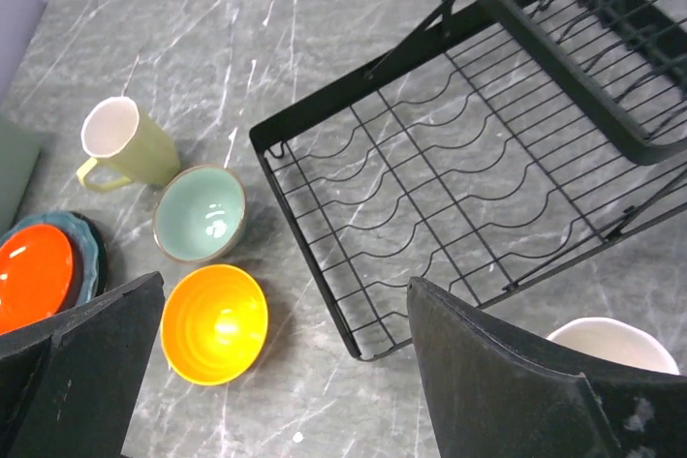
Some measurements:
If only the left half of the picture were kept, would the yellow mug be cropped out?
no

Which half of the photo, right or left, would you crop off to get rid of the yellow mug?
left

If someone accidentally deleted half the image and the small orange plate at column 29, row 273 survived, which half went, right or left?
right

